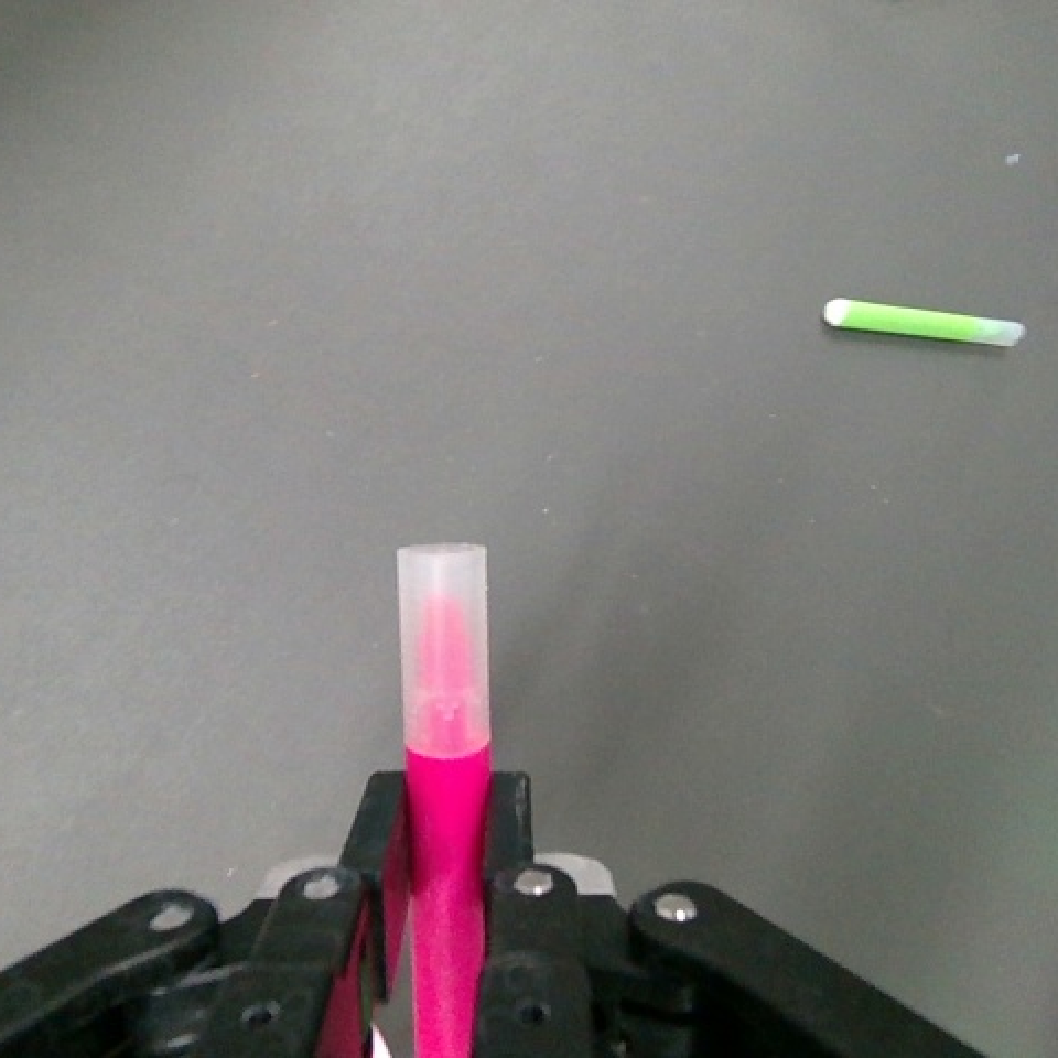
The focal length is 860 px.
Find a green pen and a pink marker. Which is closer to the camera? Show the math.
Green pen: at (847, 314), depth ≈ 49.0 cm
Pink marker: at (441, 574), depth ≈ 15.1 cm
Compare the depths: 15.1 < 49.0
Closer to the camera: pink marker
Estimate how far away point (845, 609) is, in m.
0.473
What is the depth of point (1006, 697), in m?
0.491
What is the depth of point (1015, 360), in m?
0.528
